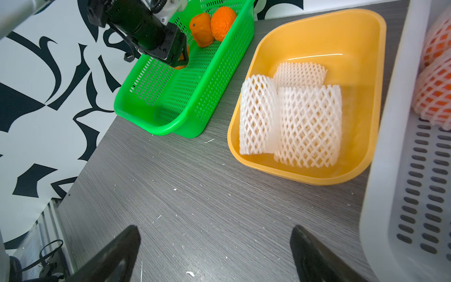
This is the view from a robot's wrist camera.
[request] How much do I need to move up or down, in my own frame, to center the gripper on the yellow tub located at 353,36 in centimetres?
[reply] Up 11.5 cm.
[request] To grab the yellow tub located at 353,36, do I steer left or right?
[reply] Right.
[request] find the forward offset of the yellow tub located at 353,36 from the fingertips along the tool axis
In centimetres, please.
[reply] 21.9 cm.
